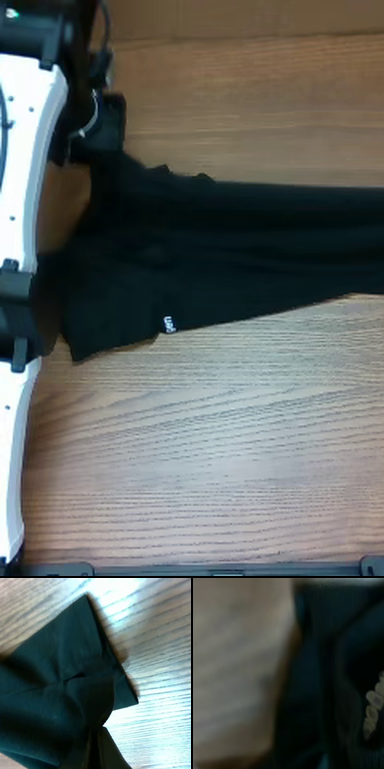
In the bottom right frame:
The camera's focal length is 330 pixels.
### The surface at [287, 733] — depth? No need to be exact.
8 in

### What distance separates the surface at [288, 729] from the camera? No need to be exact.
8 in

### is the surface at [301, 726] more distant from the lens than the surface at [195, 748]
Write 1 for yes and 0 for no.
0

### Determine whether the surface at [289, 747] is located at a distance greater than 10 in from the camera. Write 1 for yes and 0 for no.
0

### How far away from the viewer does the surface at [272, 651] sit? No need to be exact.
8 in

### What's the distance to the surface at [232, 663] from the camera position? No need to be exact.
8 in

